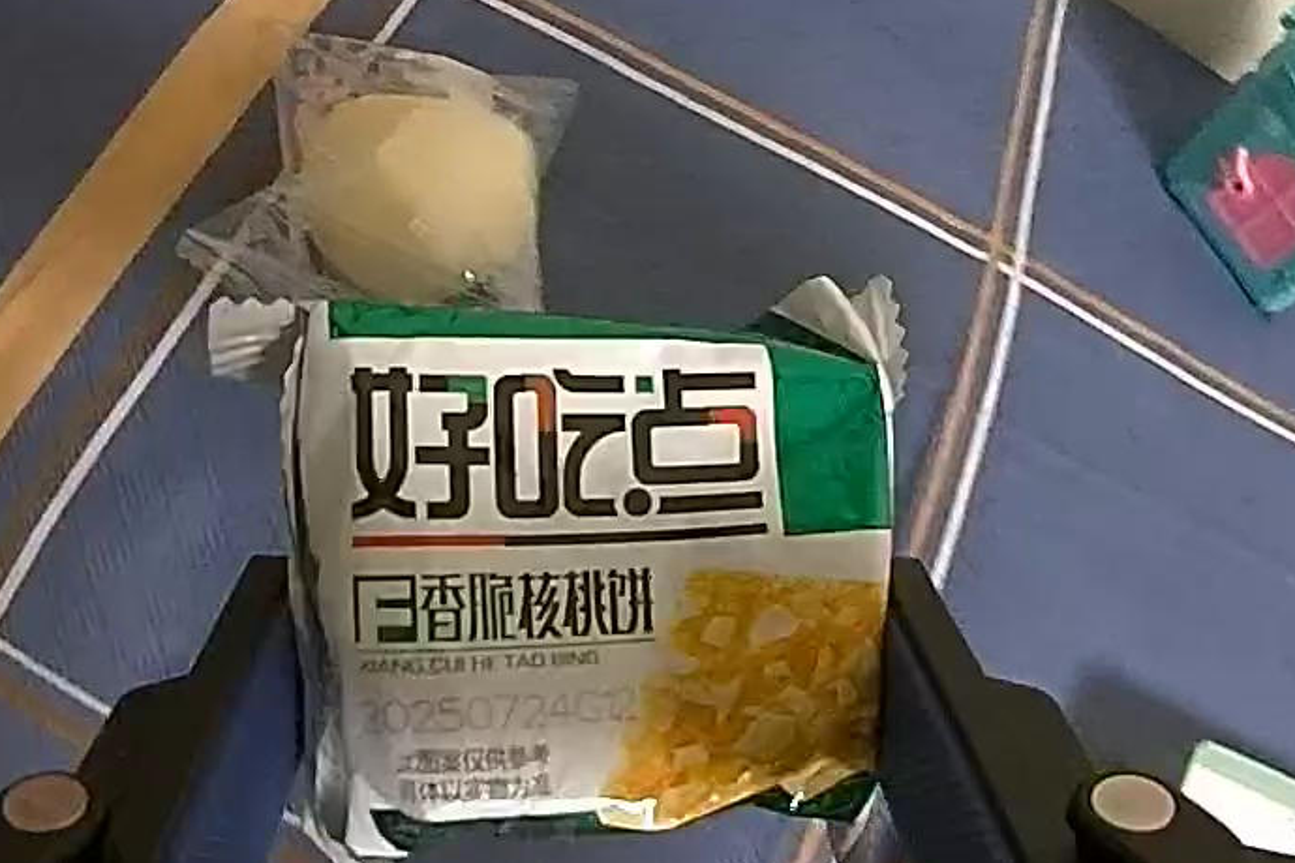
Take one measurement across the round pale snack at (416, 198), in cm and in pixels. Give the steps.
Actual size ~ 5.5 cm
Endpoints: (295, 198), (535, 198)
Size in the image = 535 - 295 = 240 px
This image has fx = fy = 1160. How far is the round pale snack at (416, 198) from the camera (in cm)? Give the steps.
Distance = focal length * actual size / size in the image = 1160 * 5.5 / 240 = 26.6 cm
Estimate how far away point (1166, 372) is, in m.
0.342
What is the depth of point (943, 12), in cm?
38.9
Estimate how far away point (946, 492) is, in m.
0.300
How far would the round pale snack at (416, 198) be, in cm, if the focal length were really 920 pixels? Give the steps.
Distance = focal length * actual size / size in the image = 920 * 5.5 / 240 = 21.1 cm
